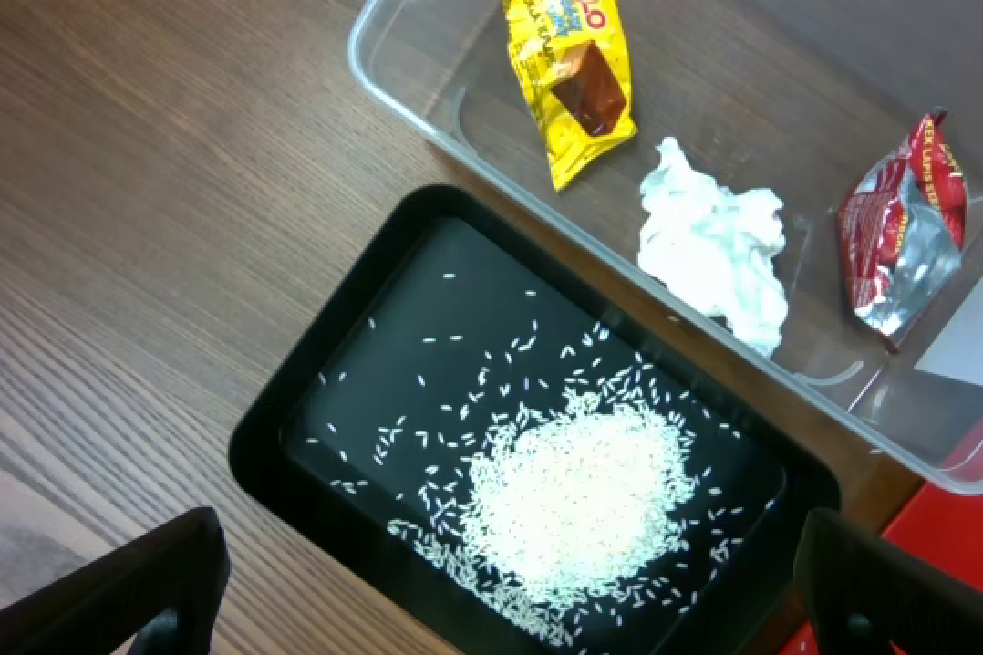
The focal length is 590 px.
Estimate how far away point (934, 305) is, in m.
0.32
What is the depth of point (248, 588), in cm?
34.1
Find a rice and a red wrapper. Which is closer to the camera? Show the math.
Rice: at (582, 484), depth ~ 33.3 cm
Red wrapper: at (898, 230), depth ~ 27.8 cm
Comparison: 27.8 < 33.3
Answer: red wrapper
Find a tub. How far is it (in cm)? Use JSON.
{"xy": [462, 101], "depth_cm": 32.8}
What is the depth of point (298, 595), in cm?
34.0
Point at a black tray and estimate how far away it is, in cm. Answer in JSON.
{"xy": [261, 438], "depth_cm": 32.9}
